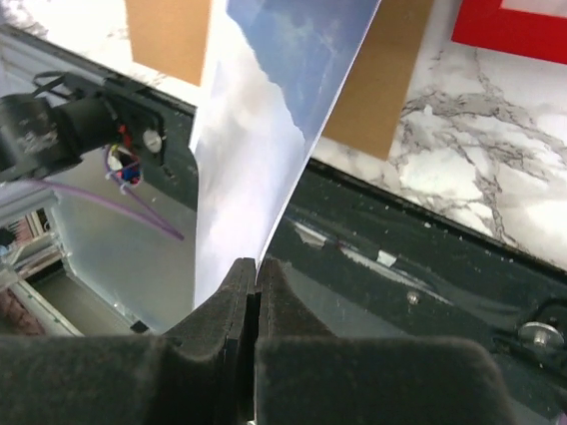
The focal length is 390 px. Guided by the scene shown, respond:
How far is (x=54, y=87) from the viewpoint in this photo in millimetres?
542

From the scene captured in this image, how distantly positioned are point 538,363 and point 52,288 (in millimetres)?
3042

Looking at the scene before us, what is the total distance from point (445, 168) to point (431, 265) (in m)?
0.09

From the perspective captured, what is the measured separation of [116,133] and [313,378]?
0.52 m

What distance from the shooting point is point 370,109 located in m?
0.29

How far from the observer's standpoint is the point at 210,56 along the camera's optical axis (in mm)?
358

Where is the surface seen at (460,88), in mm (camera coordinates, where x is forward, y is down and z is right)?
(251, -79, 113)

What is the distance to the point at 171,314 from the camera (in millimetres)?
703

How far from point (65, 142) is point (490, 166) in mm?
418

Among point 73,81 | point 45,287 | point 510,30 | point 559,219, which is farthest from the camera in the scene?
point 45,287

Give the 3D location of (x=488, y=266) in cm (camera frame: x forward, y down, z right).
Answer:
(29.8, 4.1, 15.6)

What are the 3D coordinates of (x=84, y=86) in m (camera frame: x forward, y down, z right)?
(0.502, -0.165, -0.260)

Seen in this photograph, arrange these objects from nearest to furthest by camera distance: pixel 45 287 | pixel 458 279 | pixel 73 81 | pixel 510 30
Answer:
pixel 510 30
pixel 458 279
pixel 73 81
pixel 45 287

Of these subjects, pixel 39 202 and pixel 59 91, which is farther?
pixel 39 202

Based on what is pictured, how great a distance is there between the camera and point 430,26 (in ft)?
0.80

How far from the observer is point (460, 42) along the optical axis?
22.0cm

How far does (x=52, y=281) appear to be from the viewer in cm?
274.6

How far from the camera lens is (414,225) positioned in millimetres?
320

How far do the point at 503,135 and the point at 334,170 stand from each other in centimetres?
13.4

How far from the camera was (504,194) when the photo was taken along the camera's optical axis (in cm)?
26.5

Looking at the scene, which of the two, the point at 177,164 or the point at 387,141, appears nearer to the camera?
the point at 387,141

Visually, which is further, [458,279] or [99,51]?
[99,51]

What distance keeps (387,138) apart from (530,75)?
3.76 inches
